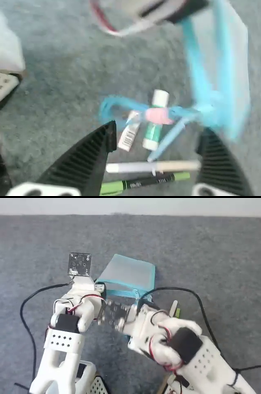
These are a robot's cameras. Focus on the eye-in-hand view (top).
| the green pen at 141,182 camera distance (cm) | 26.3 |
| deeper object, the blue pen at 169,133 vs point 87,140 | blue pen at 169,133 |
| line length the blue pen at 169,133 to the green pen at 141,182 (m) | 0.078 |
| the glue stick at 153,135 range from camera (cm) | 25.8 |
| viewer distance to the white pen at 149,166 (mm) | 268 |
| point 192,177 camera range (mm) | 284 |
